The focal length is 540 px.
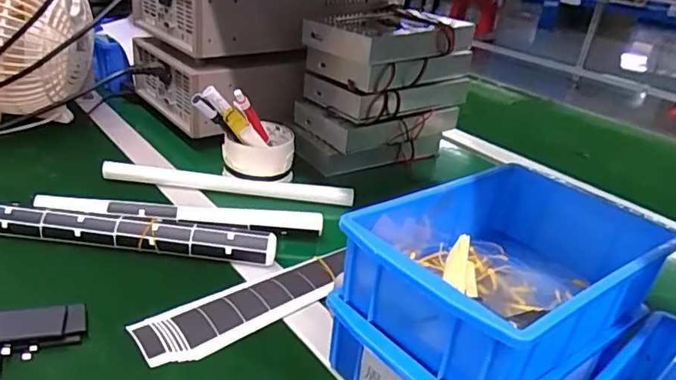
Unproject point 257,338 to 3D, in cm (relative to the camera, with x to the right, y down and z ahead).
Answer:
(-6.5, 11.9, 42.2)

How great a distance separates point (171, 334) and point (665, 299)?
0.366m

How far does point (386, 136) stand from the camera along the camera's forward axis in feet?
2.355

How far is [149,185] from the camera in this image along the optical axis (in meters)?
0.616

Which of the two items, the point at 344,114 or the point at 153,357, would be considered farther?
the point at 344,114

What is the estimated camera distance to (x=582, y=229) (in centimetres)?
43.6

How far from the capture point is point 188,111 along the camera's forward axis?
0.729 m

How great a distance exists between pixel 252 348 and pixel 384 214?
5.90 inches

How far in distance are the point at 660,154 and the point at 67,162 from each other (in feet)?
2.760

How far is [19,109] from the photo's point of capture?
68.2cm

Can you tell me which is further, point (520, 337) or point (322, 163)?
point (322, 163)

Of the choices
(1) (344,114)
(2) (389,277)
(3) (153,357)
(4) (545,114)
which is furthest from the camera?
(4) (545,114)

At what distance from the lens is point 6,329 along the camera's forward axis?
1.205 feet

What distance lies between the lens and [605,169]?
0.869m

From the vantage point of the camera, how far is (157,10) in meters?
0.729

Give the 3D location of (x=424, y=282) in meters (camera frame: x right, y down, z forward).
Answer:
(0.046, 0.051, 0.302)

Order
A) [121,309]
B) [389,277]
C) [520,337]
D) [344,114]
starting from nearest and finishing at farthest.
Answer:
[520,337] → [389,277] → [121,309] → [344,114]

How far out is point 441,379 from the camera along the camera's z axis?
318 mm

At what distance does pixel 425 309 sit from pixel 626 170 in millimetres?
669

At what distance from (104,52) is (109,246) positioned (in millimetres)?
498

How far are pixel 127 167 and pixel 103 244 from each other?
0.142 meters

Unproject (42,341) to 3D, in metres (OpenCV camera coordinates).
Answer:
(-0.218, 0.112, 0.373)

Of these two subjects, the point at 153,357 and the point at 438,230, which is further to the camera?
the point at 438,230
